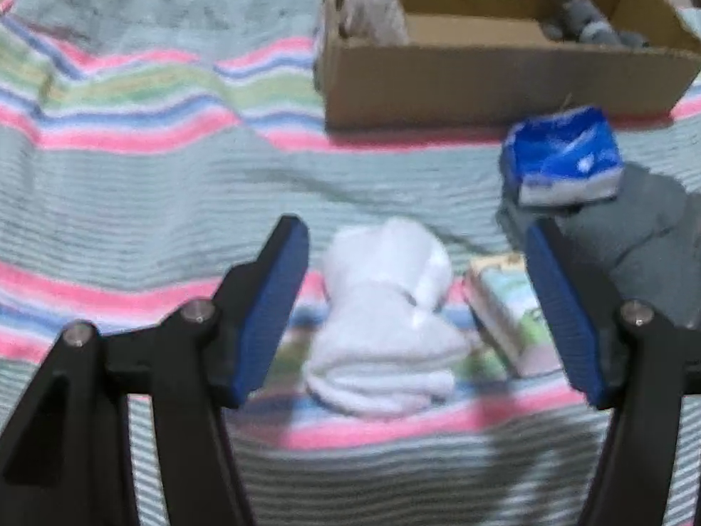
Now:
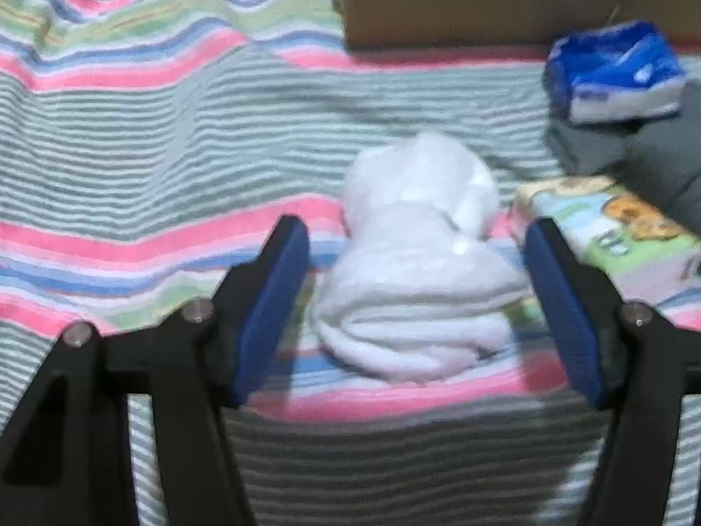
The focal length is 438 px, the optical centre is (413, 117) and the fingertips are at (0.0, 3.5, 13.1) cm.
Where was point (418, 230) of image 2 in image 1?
[385, 306]
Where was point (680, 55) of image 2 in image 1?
[627, 135]
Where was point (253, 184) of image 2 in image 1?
[248, 254]
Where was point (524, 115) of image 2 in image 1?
[480, 195]
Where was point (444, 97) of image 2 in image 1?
[411, 179]
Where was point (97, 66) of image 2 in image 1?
[99, 128]
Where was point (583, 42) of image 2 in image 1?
[536, 129]
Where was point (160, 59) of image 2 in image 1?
[158, 127]
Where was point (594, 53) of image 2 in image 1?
[544, 142]
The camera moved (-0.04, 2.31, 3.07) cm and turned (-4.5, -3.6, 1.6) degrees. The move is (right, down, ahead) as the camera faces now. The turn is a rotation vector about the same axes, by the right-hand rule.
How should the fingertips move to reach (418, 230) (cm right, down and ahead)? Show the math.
Match in image 1: (385, 306)
Lens distortion: too large to triangulate
Estimated depth ≈ 11.2 cm
Right of the camera = (x - centre x) × depth / focal length = (418 - 413) × 11.2 / 438 = 0.1 cm
Down from the camera = (y - centre y) × depth / focal length = (230 - 117) × 11.2 / 438 = 2.9 cm
From the fingertips = (right, down, depth) - fingertips = (0.1, 2.9, 11.2) - (0.0, 3.5, 13.1) = (0.1, -0.6, -1.9) cm
Between the fingers? yes
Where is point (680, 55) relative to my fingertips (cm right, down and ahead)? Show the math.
Match in image 1: (627, 135)
Lens distortion: too large to triangulate
Estimated depth ≈ 23.8 cm
Right of the camera ≈ 17.0 cm
Down from the camera ≈ -3.9 cm
From the fingertips = (right, down, depth) - fingertips = (17.0, -3.9, 23.8) - (0.0, 3.5, 13.1) = (17.0, -7.4, 10.7) cm
Between the fingers? no
